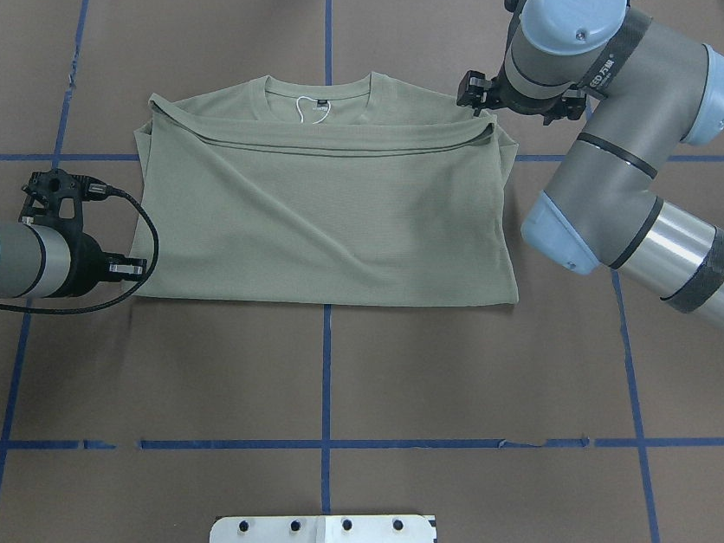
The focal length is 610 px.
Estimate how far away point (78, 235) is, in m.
0.655
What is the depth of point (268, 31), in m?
0.980
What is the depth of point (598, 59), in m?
0.513
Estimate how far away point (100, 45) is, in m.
0.969
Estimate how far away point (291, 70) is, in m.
0.951
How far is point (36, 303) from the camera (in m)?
0.819
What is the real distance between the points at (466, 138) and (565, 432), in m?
0.424
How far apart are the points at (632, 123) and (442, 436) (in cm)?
44.7
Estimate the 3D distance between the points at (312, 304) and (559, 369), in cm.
33.7
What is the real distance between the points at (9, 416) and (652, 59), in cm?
81.7
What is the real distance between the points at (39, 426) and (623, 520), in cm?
72.9
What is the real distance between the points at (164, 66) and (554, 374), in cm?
73.2
